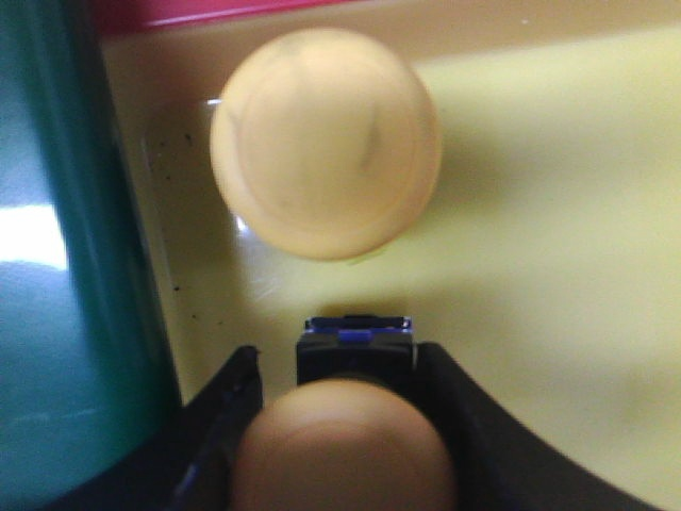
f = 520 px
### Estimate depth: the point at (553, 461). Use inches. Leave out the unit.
2.8

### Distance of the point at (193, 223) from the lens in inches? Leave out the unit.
6.3

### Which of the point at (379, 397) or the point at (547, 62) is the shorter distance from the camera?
point at (379, 397)

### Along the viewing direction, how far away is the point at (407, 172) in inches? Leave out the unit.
3.4

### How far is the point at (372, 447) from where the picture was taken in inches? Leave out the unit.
3.3

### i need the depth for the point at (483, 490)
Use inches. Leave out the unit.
2.8

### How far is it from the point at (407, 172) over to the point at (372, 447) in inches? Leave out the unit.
1.8

